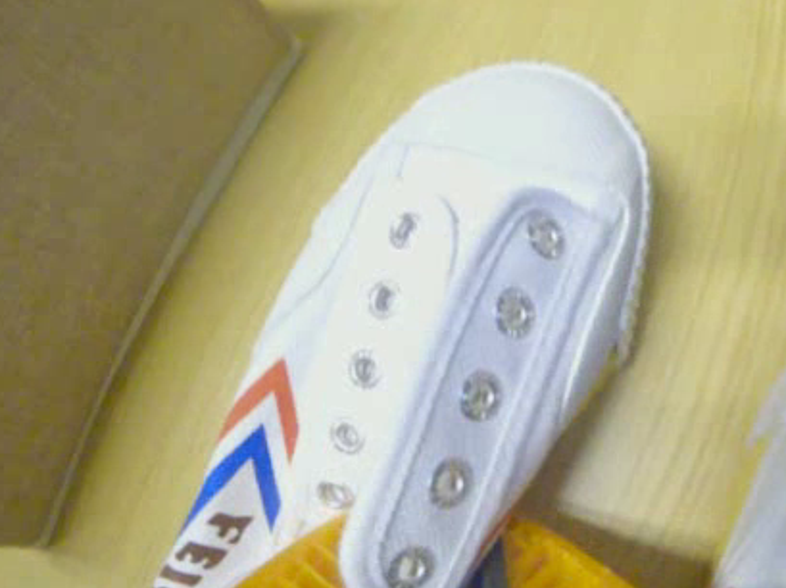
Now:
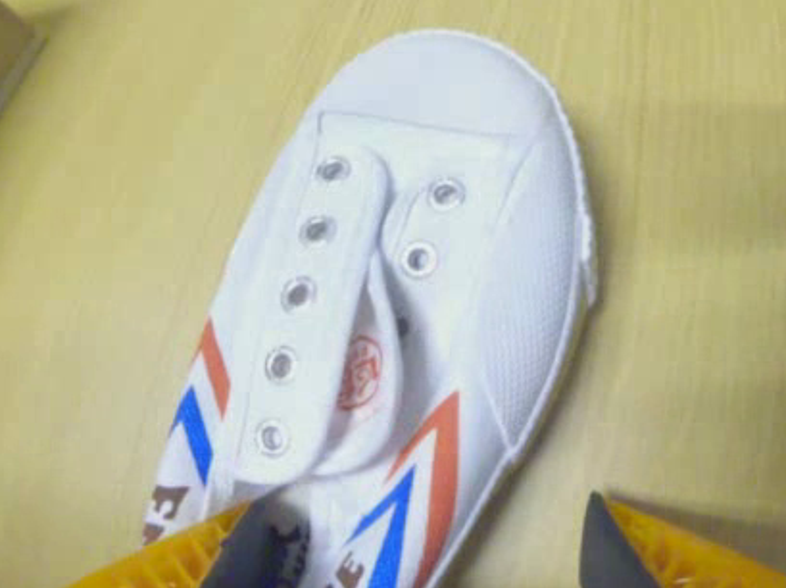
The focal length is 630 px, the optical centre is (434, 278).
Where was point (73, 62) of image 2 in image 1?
[349, 93]
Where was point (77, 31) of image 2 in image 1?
[349, 48]
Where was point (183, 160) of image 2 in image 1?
hidden
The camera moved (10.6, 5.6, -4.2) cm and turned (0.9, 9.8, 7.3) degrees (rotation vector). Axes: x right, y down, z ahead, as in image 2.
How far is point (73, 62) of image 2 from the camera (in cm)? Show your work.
In image 1: (349, 93)
Lens distortion: too large to triangulate
Depth ≈ 27.4 cm
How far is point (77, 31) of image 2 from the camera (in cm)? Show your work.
In image 1: (349, 48)
Lens distortion: too large to triangulate
Depth ≈ 28.2 cm
